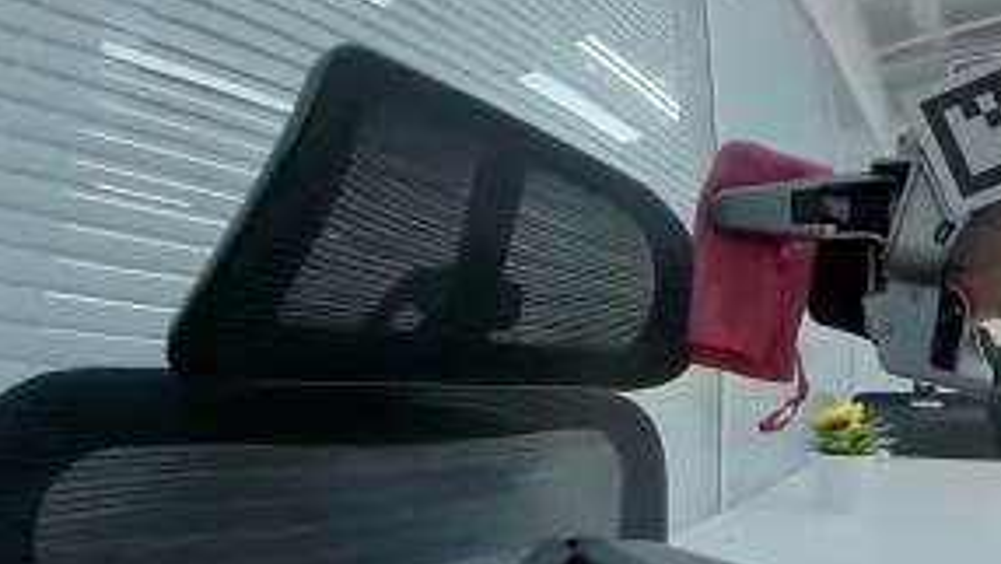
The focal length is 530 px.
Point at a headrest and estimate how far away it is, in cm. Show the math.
Position in the image: (432, 257)
Edges: (427, 381), (436, 83)
Span in pixels = sqrt((436 - 427)**2 + (381 - 83)**2) = 298 px
Actual span ~ 16.9 cm
Distance = focal length * actual span / span in pixels = 530 * 16.9 / 298 = 30.1 cm
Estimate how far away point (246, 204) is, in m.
0.17
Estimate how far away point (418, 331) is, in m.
0.29
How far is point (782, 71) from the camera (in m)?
1.39
